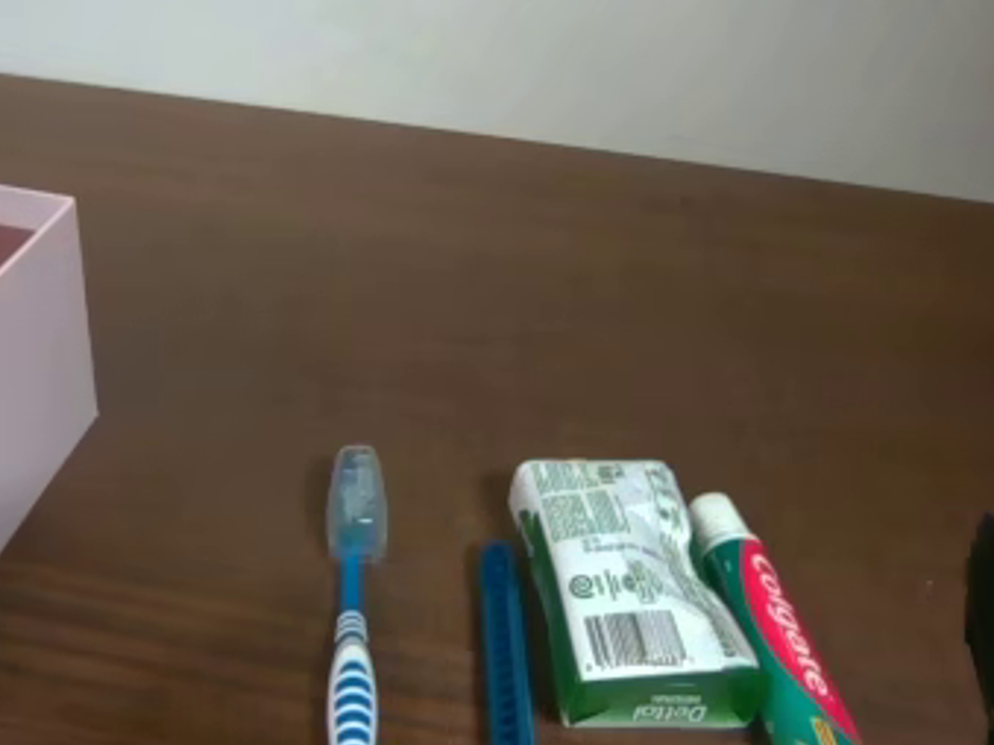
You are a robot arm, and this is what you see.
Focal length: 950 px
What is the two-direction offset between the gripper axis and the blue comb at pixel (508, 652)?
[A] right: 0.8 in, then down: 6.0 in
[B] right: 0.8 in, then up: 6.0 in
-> A
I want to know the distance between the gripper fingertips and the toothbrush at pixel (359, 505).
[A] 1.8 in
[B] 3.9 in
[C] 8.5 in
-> C
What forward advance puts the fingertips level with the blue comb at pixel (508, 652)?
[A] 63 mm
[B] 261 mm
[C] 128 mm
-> C
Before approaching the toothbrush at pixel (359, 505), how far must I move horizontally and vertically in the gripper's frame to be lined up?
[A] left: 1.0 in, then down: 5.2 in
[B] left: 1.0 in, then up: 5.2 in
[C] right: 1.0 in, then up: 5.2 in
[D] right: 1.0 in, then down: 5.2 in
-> A
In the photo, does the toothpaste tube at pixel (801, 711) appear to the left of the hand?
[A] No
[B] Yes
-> A
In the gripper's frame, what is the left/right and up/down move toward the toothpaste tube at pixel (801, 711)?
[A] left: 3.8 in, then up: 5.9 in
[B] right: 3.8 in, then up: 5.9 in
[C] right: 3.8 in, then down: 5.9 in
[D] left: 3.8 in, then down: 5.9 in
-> C
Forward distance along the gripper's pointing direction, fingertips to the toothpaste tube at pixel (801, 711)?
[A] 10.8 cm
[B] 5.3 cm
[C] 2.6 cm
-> A
